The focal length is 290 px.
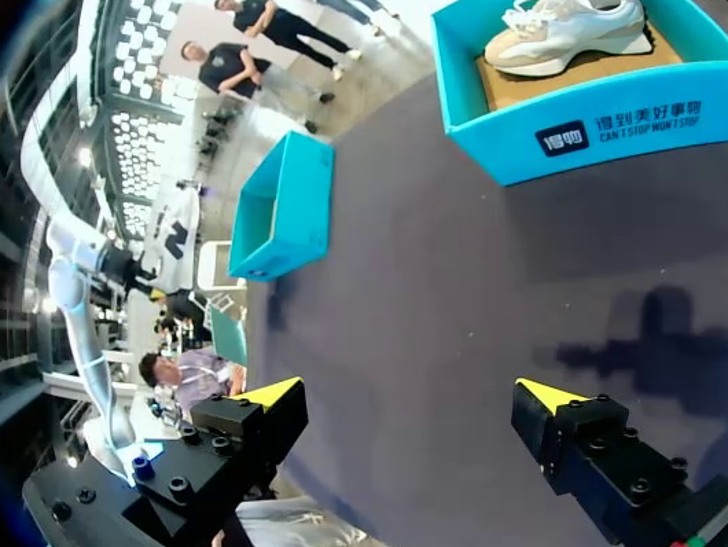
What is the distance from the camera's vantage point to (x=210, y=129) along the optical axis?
5.67m

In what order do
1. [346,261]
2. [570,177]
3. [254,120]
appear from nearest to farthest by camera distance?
1. [570,177]
2. [346,261]
3. [254,120]

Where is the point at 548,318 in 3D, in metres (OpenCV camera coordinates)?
(0.213, 0.052, 0.284)

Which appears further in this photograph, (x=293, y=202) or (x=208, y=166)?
(x=208, y=166)

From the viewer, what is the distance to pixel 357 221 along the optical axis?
23.06 inches

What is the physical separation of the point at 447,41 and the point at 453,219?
0.964ft

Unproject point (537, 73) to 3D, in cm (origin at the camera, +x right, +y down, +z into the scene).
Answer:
(24.1, -30.3, 29.4)

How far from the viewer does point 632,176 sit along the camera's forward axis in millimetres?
213

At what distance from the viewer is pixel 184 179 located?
18.629ft

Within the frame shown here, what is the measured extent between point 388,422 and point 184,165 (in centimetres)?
732.6

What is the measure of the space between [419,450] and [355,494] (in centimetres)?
24.3

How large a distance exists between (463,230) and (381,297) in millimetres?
187

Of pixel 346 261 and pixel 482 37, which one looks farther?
pixel 346 261

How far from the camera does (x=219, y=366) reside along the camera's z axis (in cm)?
175.1

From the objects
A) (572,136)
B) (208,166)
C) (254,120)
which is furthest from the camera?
(208,166)

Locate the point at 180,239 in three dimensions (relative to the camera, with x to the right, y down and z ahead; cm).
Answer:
(-46.3, -8.4, 61.6)

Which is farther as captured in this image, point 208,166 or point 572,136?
point 208,166

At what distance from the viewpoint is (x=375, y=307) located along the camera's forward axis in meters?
0.51

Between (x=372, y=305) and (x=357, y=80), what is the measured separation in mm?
2643

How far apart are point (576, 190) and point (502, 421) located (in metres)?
0.31

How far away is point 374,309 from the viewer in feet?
1.68

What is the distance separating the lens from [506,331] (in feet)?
1.06

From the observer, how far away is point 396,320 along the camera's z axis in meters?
0.47
